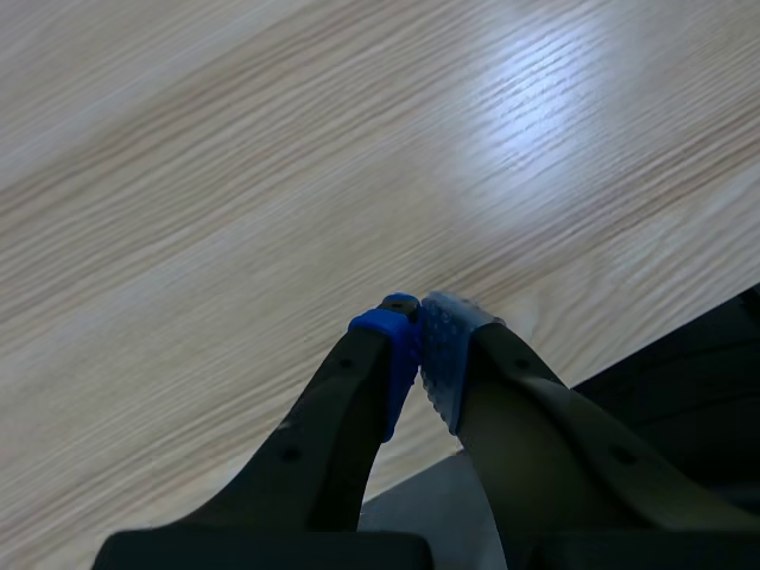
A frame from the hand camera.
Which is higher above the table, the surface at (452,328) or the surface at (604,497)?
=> the surface at (604,497)
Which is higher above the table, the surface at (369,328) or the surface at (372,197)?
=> the surface at (369,328)
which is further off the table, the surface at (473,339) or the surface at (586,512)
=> the surface at (586,512)
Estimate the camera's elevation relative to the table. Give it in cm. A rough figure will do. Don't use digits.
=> seventeen centimetres
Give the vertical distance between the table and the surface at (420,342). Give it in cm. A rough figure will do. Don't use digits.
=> five centimetres
